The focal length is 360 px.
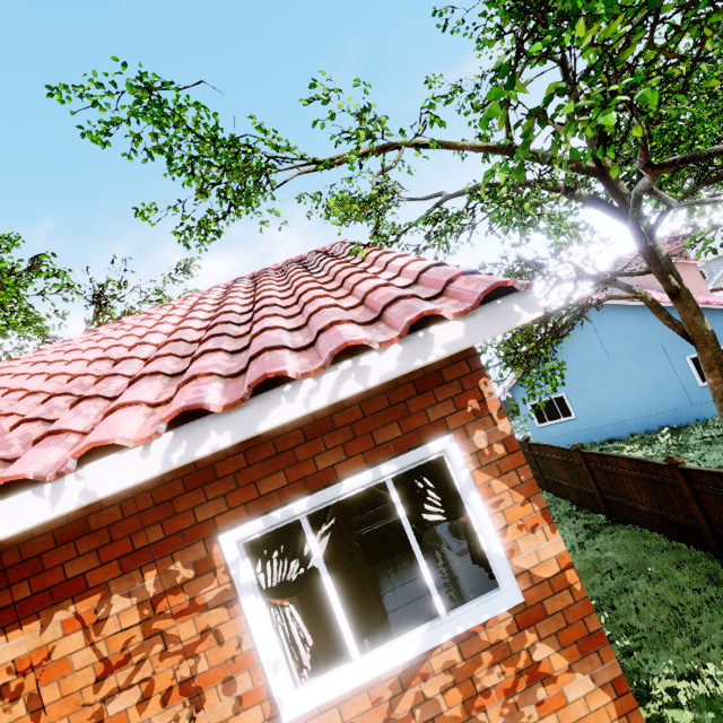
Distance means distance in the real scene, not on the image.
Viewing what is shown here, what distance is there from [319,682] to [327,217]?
502 inches

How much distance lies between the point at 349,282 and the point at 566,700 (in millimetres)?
4048

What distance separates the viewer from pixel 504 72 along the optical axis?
2064mm

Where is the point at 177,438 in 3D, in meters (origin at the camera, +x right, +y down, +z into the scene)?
(-1.16, 0.49, 2.28)

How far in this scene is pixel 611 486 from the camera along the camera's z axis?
10.8 meters

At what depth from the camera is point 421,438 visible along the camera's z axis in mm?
2998

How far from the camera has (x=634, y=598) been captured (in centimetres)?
793

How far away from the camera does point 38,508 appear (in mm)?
2178

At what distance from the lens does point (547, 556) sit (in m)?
2.93

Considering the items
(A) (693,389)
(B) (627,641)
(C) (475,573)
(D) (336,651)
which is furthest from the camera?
(A) (693,389)

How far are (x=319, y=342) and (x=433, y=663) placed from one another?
2600mm

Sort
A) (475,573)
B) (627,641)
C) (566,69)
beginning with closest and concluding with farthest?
(475,573) < (627,641) < (566,69)

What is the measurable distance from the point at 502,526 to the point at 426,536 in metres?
2.55

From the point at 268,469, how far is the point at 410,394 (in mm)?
1305

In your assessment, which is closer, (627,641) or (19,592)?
(19,592)

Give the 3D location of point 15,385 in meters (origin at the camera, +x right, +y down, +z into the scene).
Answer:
(-4.53, 0.32, 4.73)

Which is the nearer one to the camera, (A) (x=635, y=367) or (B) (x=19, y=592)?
(B) (x=19, y=592)

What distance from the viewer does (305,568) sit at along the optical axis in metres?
2.90

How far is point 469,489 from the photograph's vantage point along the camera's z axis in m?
2.94

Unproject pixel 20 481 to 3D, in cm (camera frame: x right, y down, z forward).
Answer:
(-220, 78, 234)

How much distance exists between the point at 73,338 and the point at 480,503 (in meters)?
8.10

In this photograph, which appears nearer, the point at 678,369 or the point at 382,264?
the point at 382,264

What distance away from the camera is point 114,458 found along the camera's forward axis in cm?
224
